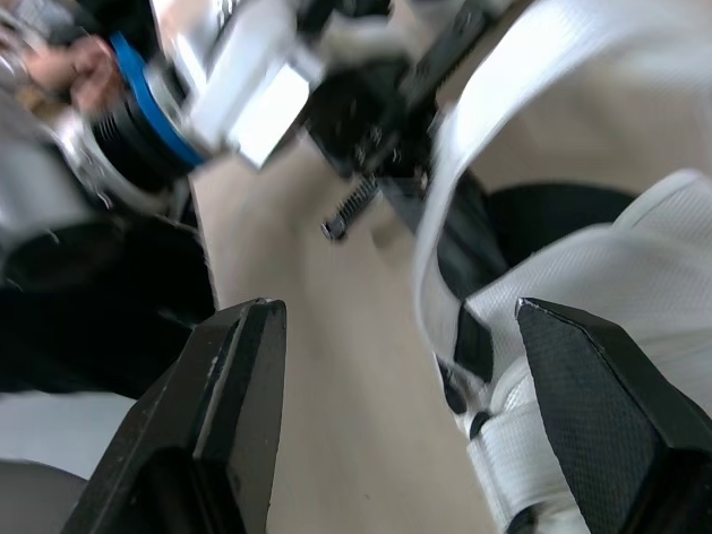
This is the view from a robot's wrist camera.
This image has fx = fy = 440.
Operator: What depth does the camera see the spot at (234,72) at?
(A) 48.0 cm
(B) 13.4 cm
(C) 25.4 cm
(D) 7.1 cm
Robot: (B)
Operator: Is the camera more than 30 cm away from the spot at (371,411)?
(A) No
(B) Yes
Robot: (A)
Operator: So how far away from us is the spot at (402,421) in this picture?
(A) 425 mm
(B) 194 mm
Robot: (B)
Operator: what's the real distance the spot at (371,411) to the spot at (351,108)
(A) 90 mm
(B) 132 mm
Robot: (B)
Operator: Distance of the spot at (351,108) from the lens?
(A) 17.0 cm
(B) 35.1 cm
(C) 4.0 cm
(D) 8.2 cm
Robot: (A)
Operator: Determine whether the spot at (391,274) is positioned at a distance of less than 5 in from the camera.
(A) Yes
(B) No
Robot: (B)
